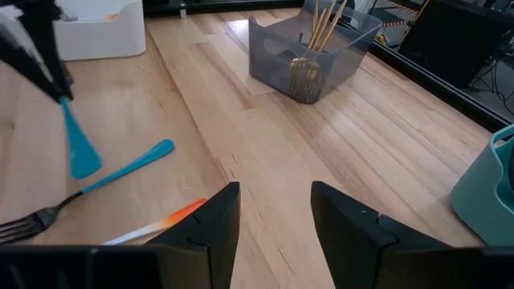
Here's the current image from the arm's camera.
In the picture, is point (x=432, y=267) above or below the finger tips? below
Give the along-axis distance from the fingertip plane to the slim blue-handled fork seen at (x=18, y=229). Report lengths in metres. 0.070 metres
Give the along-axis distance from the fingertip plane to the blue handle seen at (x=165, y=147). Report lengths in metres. 0.165 metres
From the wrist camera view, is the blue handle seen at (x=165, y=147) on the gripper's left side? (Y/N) Y
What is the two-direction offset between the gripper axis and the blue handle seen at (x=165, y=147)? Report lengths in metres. left by 0.108 metres and down by 0.044 metres
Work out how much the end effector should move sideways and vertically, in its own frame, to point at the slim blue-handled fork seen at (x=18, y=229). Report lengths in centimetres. left by 19.6 centimetres and down by 7.7 centimetres
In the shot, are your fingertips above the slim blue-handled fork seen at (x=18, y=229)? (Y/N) Y
